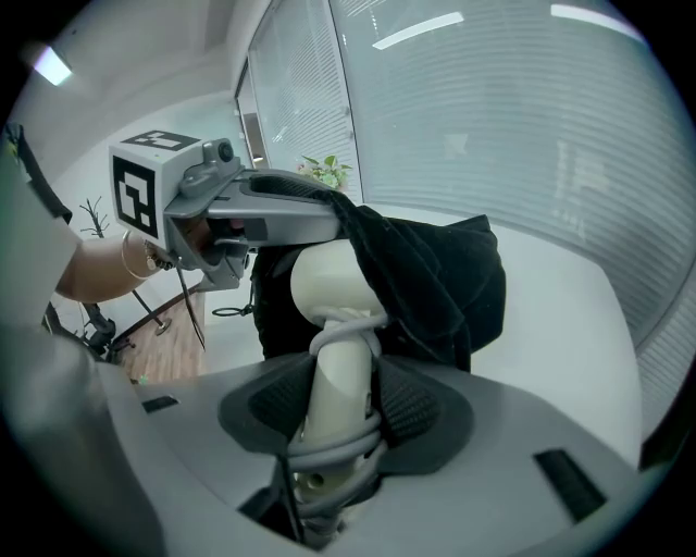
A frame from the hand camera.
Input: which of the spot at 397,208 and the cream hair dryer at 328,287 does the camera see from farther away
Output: the spot at 397,208
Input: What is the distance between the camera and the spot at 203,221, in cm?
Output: approximately 9.2 cm
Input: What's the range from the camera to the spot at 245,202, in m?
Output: approximately 0.095 m
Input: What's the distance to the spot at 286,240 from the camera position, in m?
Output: approximately 0.119 m
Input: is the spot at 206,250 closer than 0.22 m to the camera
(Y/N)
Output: Y
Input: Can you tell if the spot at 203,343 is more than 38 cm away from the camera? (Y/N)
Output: N
